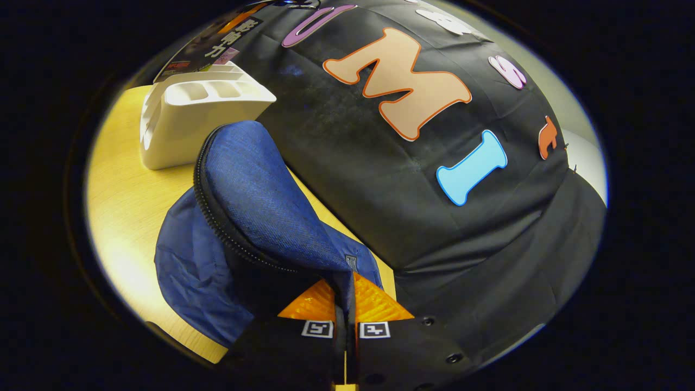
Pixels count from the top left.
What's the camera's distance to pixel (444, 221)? The range from the camera to pixel (444, 221) is 52.2 centimetres.
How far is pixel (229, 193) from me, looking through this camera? The distance from the camera to pixel (229, 193) is 8.2 centimetres.
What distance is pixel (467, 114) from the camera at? The estimated depth of pixel (467, 114) from the camera is 36.6 centimetres.
